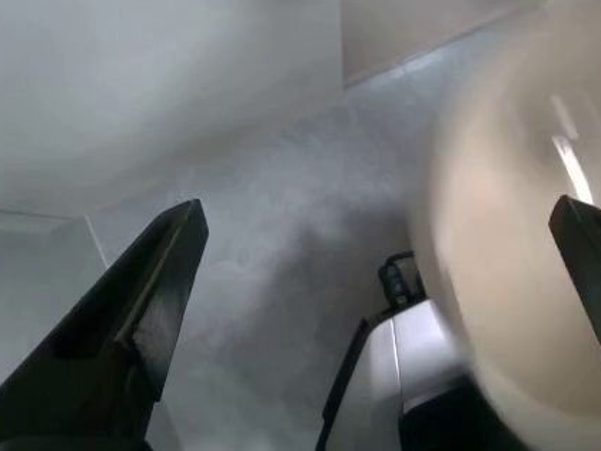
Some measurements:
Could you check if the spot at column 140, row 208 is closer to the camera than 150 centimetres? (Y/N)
Y
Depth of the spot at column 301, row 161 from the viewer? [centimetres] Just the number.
70.8
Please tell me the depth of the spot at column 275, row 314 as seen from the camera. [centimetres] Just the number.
71.3
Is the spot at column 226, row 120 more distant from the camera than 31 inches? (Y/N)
N
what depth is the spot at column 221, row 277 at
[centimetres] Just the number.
71.5
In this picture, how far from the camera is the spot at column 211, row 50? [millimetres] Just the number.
368
